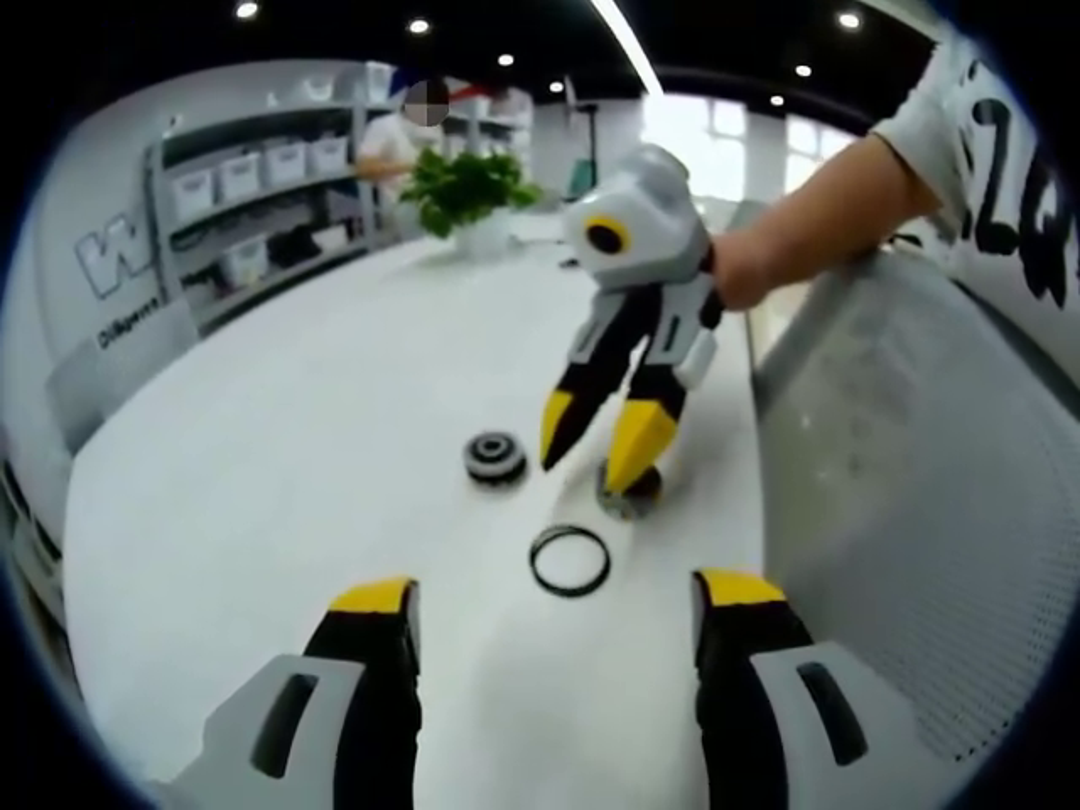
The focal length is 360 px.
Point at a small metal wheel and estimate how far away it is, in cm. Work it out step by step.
Position in the image: (496, 463)
Edge pixels: (464, 459), (525, 459)
Apparent size = 525 - 464 = 61 px
Physical size ≈ 4.1 cm
Distance = focal length · physical size / apparent size = 360 · 4.1 / 61 = 24.2 cm
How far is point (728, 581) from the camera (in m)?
0.090
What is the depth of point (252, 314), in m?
0.717
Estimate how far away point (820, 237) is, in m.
0.196
